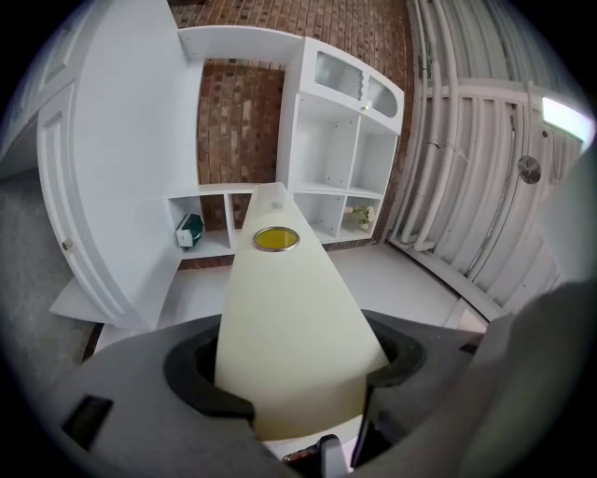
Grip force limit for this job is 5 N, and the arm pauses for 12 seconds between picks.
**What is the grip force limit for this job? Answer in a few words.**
5 N

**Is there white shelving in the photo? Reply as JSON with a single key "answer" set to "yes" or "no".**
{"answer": "yes"}

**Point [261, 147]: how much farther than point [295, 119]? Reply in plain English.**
Relative to point [295, 119], point [261, 147] is further back by 28.2 cm.

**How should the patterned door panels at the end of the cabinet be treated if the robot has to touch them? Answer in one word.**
Gently

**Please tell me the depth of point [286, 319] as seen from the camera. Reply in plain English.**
The distance from the camera to point [286, 319] is 7.2 cm.

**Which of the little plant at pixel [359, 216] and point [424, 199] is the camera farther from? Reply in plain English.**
When the little plant at pixel [359, 216] and point [424, 199] are compared by camera distance, the farther is point [424, 199].

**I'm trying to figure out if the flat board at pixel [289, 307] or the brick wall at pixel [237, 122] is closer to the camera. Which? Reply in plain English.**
Comparing how far the flat board at pixel [289, 307] and the brick wall at pixel [237, 122] are from the camera, the nearer is the flat board.

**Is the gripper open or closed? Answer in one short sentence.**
It isn't clear from this view whether the gripper is open or closed.

